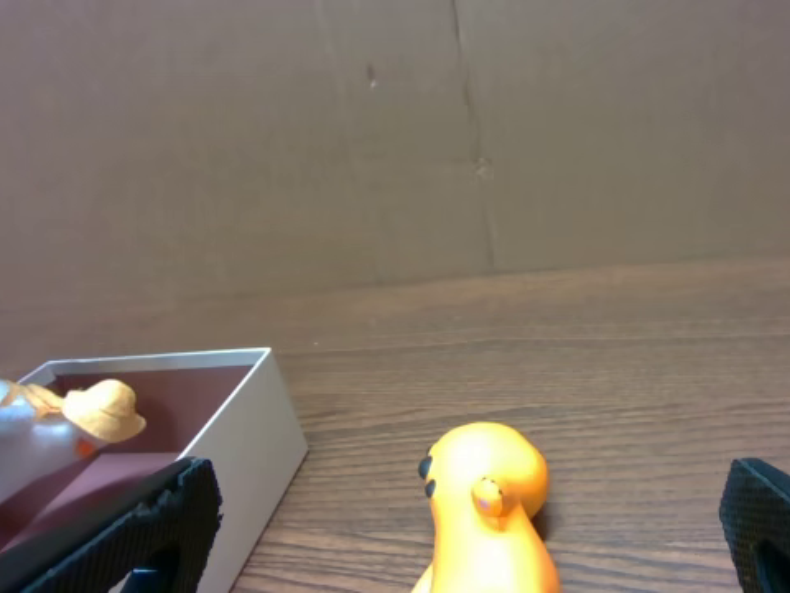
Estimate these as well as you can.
In its own frame, the gripper should go toward the orange toy by 0.5 inches to the right and 4.9 inches down.
Measured at the fingertips, my distance to the box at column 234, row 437 is 10.5 inches.
Compared with the fingertips, the plush duck at column 33, row 430 sits off to the side by 9.8 inches to the left.
For the fingertips to be even with the plush duck at column 33, row 430, the arm must advance 6.8 inches.
The camera is separated from the orange toy by 9.3 inches.
